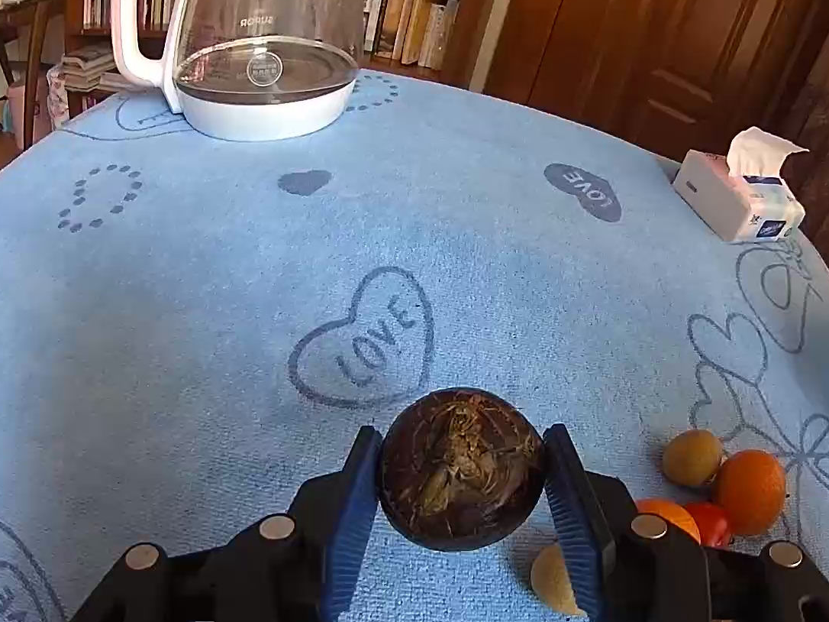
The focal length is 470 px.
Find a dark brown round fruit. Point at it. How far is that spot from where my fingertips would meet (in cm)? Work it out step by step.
Where the fingertips would meet: pixel (461, 439), depth ≈ 13.1 cm
Dark brown round fruit: pixel (462, 468), depth ≈ 10.0 cm
Forward = object depth - fingertip depth = 10.0 - 13.1 = -3.1 cm
Right of the fingertips ≈ 0.0 cm
Down from the fingertips ≈ -0.2 cm
Total distance = sqrt(forward^2 + right^2 + down^2) = sqrt((-3.1)^2 + 0.0^2 + (-0.2)^2) = 3.1 cm
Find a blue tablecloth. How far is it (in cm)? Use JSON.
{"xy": [237, 287], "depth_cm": 19.8}
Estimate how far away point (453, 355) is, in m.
0.207
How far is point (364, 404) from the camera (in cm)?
17.8
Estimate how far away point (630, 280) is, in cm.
28.0
